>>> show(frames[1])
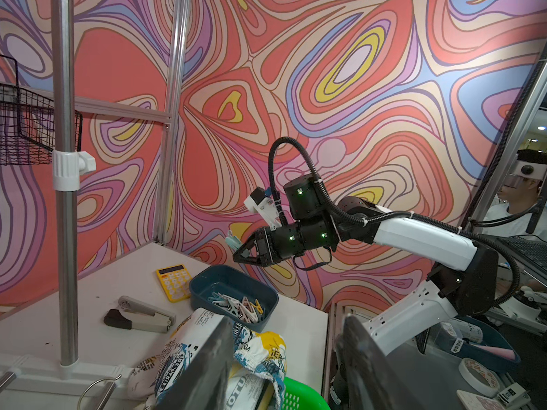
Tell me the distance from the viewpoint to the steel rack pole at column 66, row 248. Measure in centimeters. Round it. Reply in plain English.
The z-distance from the camera to the steel rack pole at column 66, row 248 is 36 cm.
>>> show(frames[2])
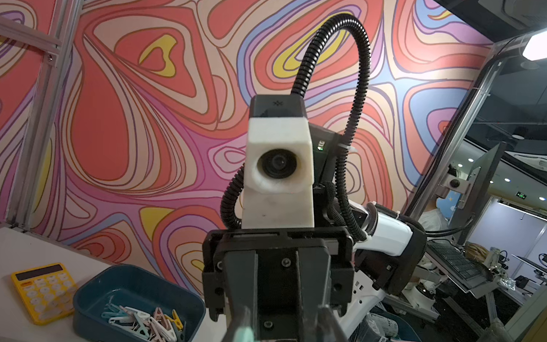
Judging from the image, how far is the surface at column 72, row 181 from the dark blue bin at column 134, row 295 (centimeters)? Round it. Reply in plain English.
Measured point to point, the surface at column 72, row 181 and the dark blue bin at column 134, row 295 are 35 cm apart.
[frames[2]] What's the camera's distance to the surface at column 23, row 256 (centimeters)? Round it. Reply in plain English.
Along the camera's viewing axis, the surface at column 23, row 256 is 59 cm out.
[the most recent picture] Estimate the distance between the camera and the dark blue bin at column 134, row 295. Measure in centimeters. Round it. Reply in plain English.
The range from the camera to the dark blue bin at column 134, row 295 is 61 cm.
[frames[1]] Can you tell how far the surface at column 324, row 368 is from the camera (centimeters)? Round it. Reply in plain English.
The camera's distance to the surface at column 324, row 368 comes out to 59 cm.
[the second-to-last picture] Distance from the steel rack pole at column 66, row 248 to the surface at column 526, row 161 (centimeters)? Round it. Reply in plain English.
The distance from the surface at column 526, row 161 to the steel rack pole at column 66, row 248 is 99 cm.
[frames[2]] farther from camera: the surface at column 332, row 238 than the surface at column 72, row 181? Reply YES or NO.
NO
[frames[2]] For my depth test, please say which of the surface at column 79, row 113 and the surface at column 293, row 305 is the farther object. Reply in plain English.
Between the surface at column 79, row 113 and the surface at column 293, row 305, the greater distance from the camera belongs to the surface at column 79, row 113.
